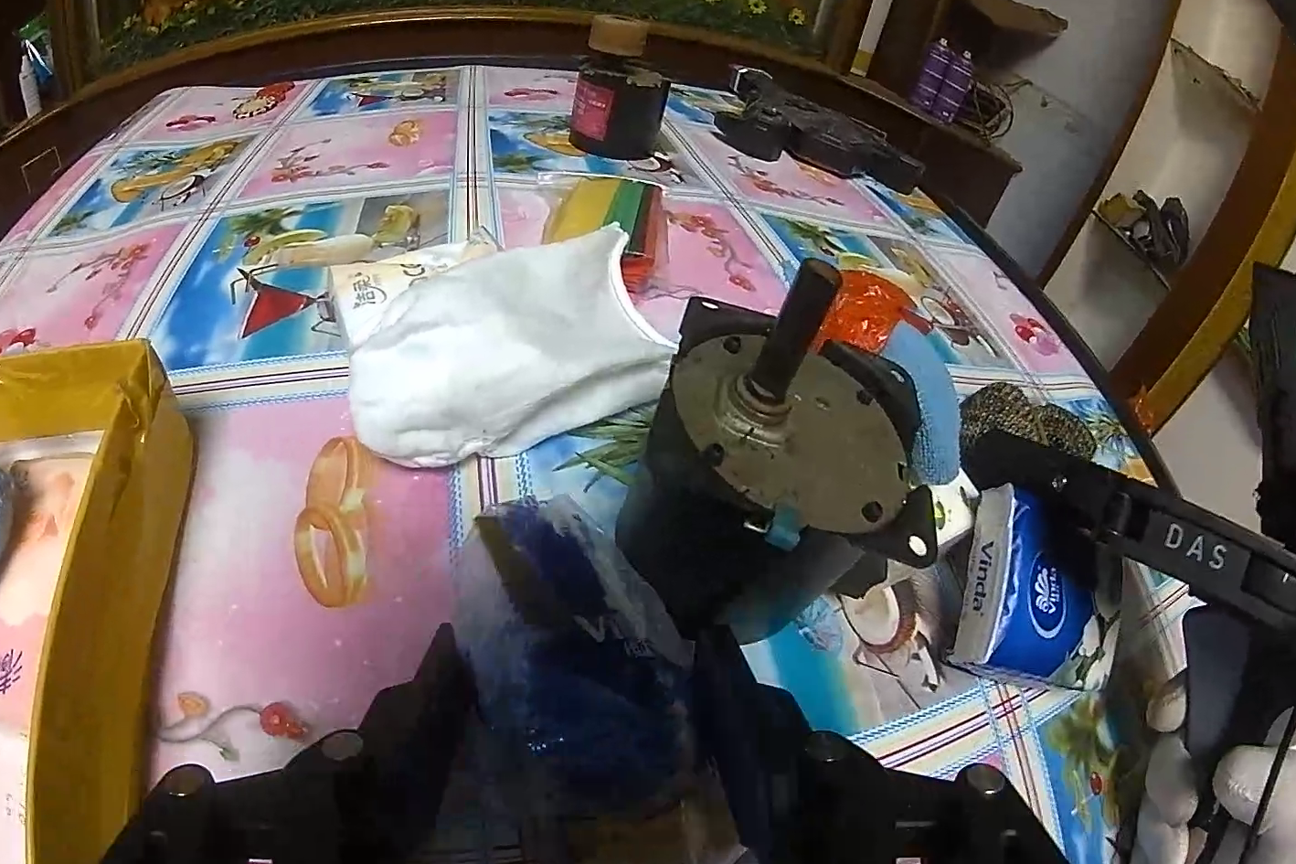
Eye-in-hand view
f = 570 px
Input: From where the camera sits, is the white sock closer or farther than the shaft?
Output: farther
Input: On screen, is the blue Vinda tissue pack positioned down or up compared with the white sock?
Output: down
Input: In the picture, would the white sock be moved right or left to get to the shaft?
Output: right
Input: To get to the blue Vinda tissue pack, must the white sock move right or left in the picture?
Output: right
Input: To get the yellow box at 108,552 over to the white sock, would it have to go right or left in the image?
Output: right
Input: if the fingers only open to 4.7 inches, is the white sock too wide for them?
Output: no
